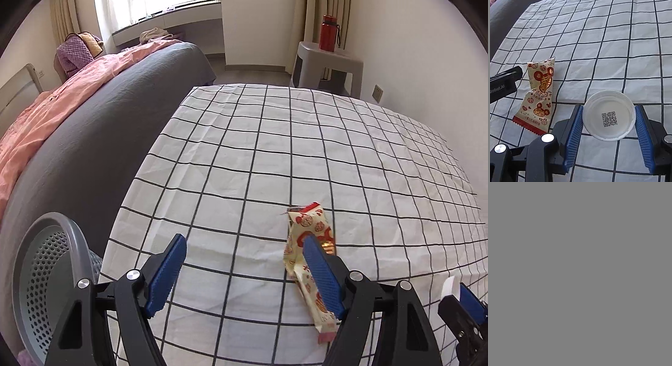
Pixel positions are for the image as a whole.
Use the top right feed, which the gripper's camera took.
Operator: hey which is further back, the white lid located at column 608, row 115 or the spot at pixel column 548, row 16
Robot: the spot at pixel column 548, row 16
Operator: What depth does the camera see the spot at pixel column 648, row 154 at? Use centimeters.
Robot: 8 centimeters
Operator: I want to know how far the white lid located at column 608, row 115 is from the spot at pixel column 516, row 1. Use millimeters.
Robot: 802 millimeters
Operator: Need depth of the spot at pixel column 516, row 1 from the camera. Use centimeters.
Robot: 68 centimeters
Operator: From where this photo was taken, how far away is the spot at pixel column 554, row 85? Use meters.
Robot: 0.25 meters
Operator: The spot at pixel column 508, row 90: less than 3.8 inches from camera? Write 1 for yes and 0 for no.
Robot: 0
